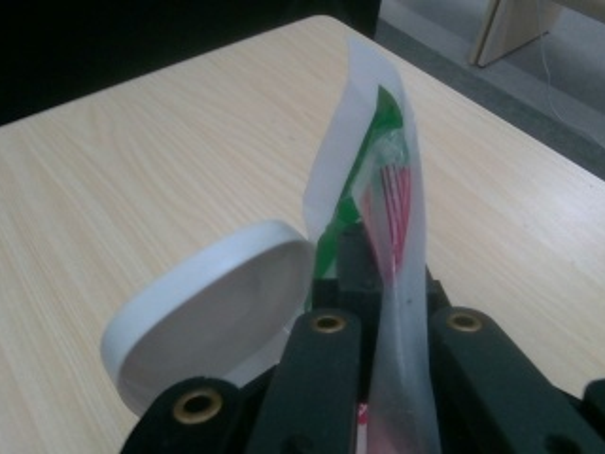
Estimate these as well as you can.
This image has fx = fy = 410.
> How far from the camera would you say the white round lid seen at x=207, y=322 is?
0.131 m
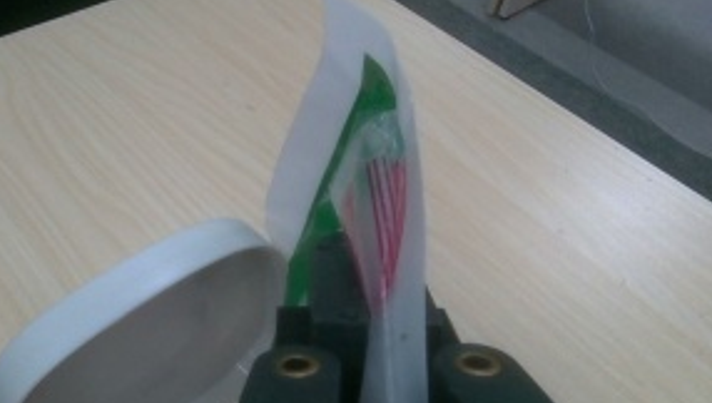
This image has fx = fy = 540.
> How far from the camera would you say the point at x=195, y=26 is?
0.466 m
